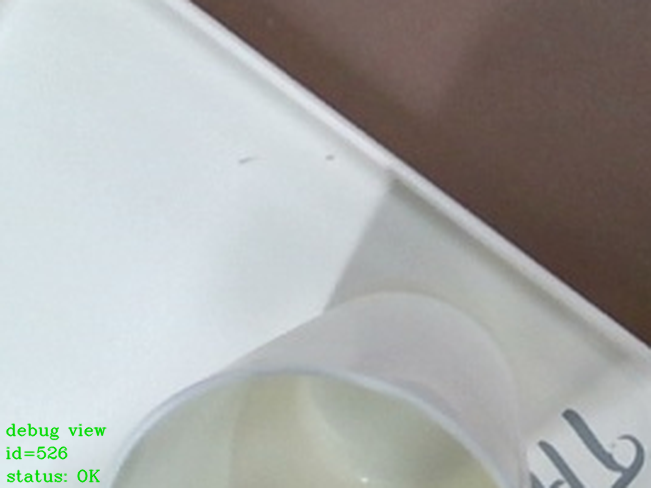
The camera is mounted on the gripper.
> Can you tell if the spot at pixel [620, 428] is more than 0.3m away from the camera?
no
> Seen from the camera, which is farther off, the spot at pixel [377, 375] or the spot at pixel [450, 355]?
spot at pixel [450, 355]
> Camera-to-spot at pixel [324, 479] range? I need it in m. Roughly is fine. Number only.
0.24
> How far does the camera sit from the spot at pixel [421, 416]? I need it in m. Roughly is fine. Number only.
0.24
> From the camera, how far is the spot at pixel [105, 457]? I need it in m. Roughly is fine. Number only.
0.27
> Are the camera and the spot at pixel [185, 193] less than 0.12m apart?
no
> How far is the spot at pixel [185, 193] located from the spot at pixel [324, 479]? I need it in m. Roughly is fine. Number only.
0.08
